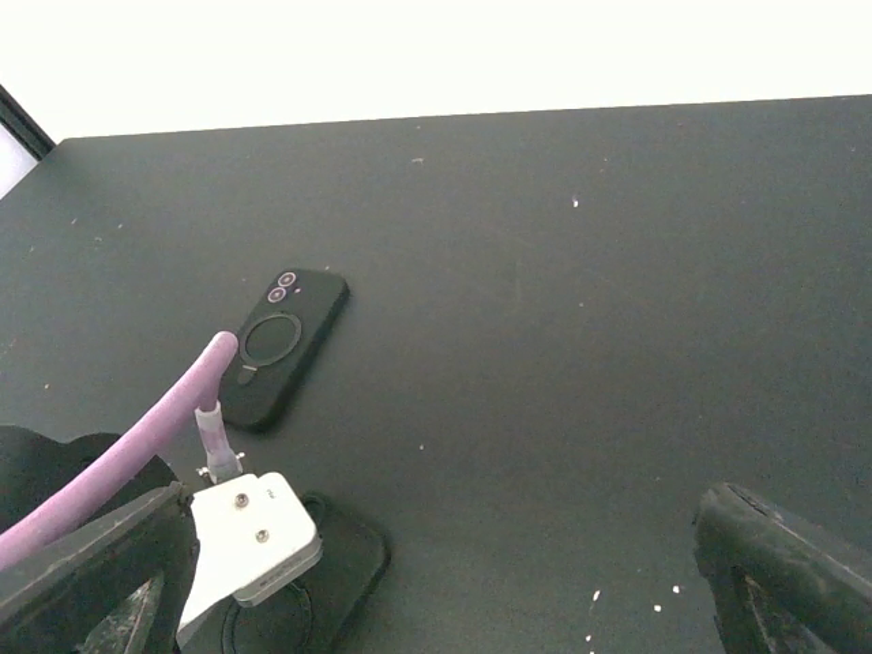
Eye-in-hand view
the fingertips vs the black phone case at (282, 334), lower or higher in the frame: lower
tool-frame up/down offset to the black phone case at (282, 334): 12.4 centimetres down
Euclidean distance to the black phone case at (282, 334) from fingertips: 36.5 centimetres
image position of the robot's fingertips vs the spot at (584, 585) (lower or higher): higher
